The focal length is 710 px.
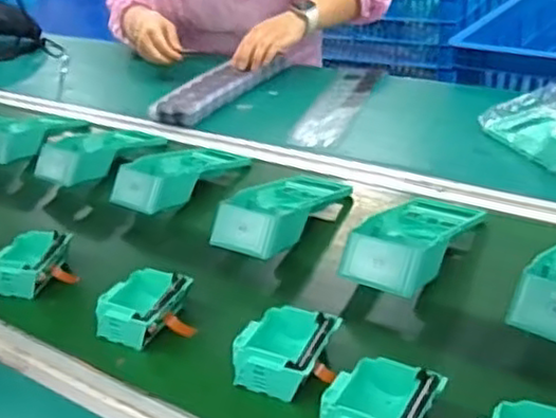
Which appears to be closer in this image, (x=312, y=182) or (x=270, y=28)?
(x=312, y=182)

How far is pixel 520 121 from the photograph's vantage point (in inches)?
37.03

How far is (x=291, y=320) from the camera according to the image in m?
0.62

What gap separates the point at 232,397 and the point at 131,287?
0.563 feet

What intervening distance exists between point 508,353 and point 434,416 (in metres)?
0.10

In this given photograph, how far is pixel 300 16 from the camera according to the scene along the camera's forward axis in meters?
1.23

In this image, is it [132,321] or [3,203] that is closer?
[132,321]

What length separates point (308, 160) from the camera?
98.3 centimetres

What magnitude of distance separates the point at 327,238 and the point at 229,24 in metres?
0.69

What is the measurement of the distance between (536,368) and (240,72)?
2.515 feet

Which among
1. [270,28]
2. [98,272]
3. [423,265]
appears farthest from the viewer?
[270,28]

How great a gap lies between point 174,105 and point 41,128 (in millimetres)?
211

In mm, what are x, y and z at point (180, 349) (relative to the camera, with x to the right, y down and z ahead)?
(-92, 133, 661)

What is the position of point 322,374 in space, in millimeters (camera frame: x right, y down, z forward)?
(37, 137, 588)

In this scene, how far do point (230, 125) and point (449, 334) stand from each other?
0.59m

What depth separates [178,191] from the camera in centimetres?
86.6

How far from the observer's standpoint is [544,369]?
0.59 metres

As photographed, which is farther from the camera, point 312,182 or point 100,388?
point 312,182

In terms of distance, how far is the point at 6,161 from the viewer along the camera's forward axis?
1.03 meters

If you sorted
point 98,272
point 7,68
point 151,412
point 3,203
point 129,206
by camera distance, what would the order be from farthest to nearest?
1. point 7,68
2. point 3,203
3. point 129,206
4. point 98,272
5. point 151,412

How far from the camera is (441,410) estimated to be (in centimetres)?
56.2

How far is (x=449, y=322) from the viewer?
0.65 metres

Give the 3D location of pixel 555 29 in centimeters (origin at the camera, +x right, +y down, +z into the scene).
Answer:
(60.5, -39.2, 158.4)
